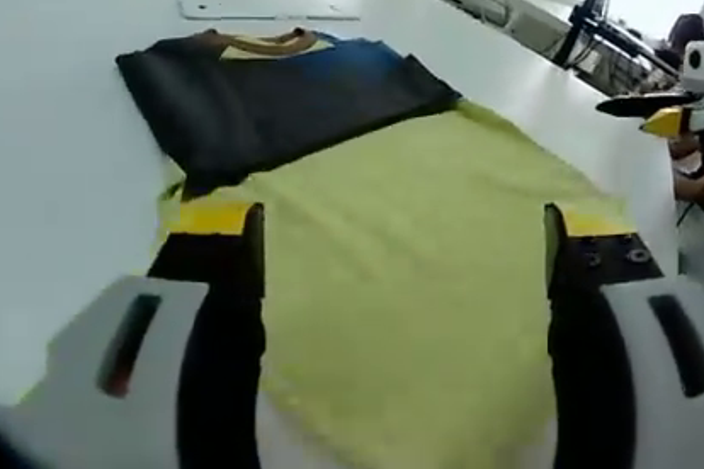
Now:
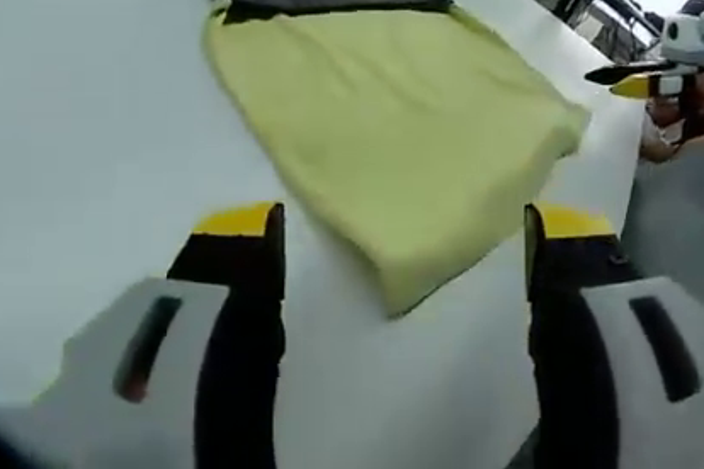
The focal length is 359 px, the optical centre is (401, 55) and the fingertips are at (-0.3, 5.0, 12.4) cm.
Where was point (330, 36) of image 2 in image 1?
[317, 189]
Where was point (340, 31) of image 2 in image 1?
[329, 177]
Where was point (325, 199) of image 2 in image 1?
[328, 438]
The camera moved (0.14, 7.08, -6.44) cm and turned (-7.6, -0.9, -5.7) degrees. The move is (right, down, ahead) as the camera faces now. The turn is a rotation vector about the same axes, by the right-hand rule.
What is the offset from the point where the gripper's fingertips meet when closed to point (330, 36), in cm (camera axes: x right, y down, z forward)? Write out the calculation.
In image 1: (317, 189)
Lens distortion: too large to triangulate
Depth by eye ≈ 29.4 cm
Right of the camera = (x − centre x) × depth ÷ focal length = (330 − 401) × 29.4 ÷ 359 = -5.8 cm
Down from the camera = (y − centre y) × depth ÷ focal length = (36 − 55) × 29.4 ÷ 359 = -1.6 cm
From the fingertips = (right, down, depth) − fingertips = (-5.8, -1.6, 29.4) − (-0.3, 5.0, 12.4) = (-5.5, -6.6, 17.0) cm
Between the fingers? no
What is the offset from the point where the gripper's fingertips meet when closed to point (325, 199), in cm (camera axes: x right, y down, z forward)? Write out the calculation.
In image 1: (328, 438)
Lens distortion: too large to triangulate
Depth by eye ≈ 16.7 cm
Right of the camera ≈ -3.8 cm
Down from the camera ≈ 7.2 cm
From the fingertips = (right, down, depth) − fingertips = (-3.8, 7.2, 16.7) − (-0.3, 5.0, 12.4) = (-3.5, 2.2, 4.3) cm
Between the fingers? no
